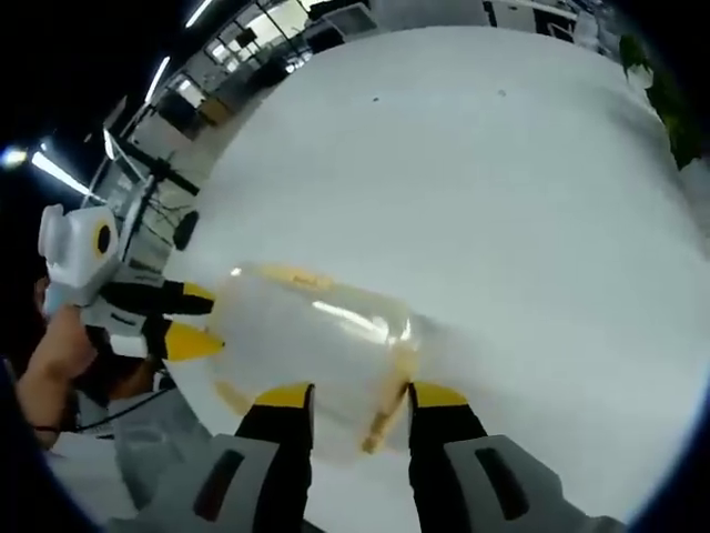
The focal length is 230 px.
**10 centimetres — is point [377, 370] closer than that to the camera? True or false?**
false

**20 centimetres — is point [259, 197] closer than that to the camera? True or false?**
false

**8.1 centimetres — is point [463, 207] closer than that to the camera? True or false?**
false

